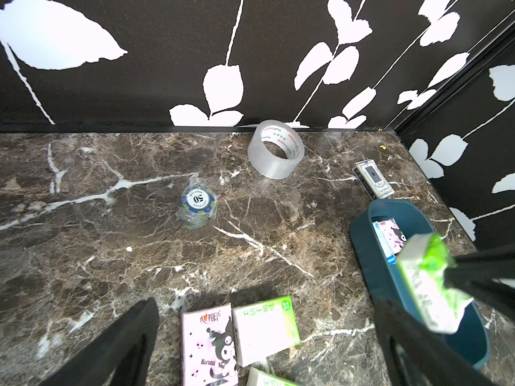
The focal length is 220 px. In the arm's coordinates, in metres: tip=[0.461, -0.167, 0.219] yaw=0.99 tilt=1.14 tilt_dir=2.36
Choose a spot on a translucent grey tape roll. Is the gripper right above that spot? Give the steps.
Translucent grey tape roll: at (276, 168)
Going straight down, the gripper lands at: (205, 336)
Error right in the picture ≈ 0.082 m
Error up in the picture ≈ 0.237 m
Picture right, in the arm's axes = (cos(yaw), sin(yaw)) = (cos(0.99), sin(0.99)) = (0.549, 0.836)
Picture up, in the arm's axes = (-sin(yaw), cos(yaw)) = (-0.836, 0.549)
Move = error right * picture right + error up * picture up = 0.082 * (0.549, 0.836) + 0.237 * (-0.836, 0.549) = (-0.153, 0.199) m
Goal = tip + move = (0.461, -0.167) + (-0.153, 0.199) = (0.308, 0.032) m
Length of the move = sqrt((-0.153)^2 + 0.199^2) = 0.251 m
Lined up (within 0.02 m)? 0.251 >= 0.02, so no
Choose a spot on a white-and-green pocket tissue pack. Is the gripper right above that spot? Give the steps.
White-and-green pocket tissue pack: at (424, 259)
Going straight down, the gripper lands at: (205, 336)
Error right in the picture ≈ 0.166 m
Error up in the picture ≈ 0.052 m
Picture right, in the arm's axes = (cos(yaw), sin(yaw)) = (cos(0.99), sin(0.99)) = (0.549, 0.836)
Picture up, in the arm's axes = (-sin(yaw), cos(yaw)) = (-0.836, 0.549)
Move = error right * picture right + error up * picture up = 0.166 * (0.549, 0.836) + 0.052 * (-0.836, 0.549) = (0.048, 0.167) m
Goal = tip + move = (0.461, -0.167) + (0.048, 0.167) = (0.509, 0.000) m
Length of the move = sqrt(0.048^2 + 0.167^2) = 0.174 m
Lined up (within 0.02 m)? 0.174 >= 0.02, so no
